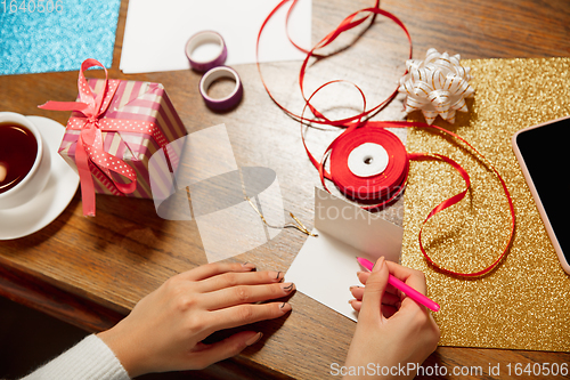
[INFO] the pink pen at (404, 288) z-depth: 0.42 m
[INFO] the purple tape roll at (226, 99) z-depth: 0.53 m
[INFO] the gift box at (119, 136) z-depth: 0.46 m
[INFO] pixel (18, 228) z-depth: 0.50 m
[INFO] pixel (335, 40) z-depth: 0.57 m
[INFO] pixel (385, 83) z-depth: 0.55 m
